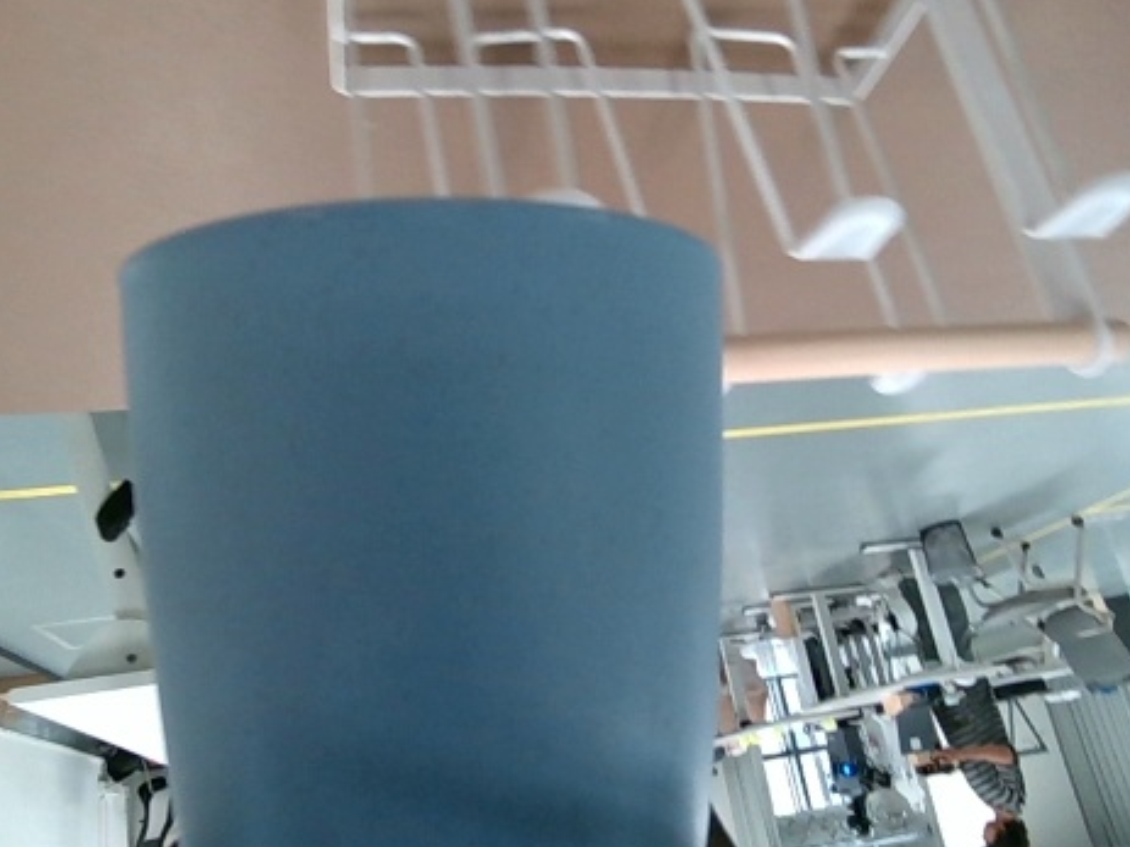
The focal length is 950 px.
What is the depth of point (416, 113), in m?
0.394
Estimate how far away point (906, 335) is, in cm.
28.1
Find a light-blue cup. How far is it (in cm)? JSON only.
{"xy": [433, 599], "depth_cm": 8.8}
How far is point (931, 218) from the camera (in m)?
0.542
